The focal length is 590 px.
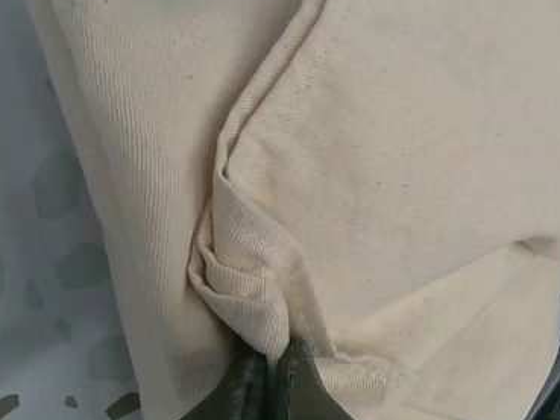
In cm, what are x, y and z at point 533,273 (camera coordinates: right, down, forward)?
(12.3, 3.1, 27.8)

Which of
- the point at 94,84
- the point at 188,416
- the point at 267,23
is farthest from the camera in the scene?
the point at 267,23

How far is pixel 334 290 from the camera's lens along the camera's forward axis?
0.153 metres

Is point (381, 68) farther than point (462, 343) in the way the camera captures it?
No

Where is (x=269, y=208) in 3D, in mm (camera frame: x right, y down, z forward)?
(-2, 0, 138)

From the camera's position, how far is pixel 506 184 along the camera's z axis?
0.183 meters

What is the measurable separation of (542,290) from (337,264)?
18.3cm

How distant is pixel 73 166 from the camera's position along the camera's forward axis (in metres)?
0.166

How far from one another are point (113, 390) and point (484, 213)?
0.419ft

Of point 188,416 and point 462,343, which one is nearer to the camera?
point 188,416

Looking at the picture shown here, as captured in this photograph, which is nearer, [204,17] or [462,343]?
[204,17]

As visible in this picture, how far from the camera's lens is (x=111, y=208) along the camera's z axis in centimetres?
13.5

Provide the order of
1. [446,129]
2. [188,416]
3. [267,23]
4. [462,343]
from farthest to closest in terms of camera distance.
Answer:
[462,343] > [446,129] > [267,23] > [188,416]

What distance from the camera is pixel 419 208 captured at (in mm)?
160

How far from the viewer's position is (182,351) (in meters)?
0.132

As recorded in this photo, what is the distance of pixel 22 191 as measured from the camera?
15.6 cm

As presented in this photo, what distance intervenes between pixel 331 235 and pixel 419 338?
59 mm

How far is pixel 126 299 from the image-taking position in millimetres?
147

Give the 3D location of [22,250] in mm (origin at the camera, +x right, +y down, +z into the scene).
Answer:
(-68, 11, 158)

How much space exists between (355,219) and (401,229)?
0.051 ft

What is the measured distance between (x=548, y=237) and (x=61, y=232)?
0.167m

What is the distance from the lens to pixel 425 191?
16.1cm
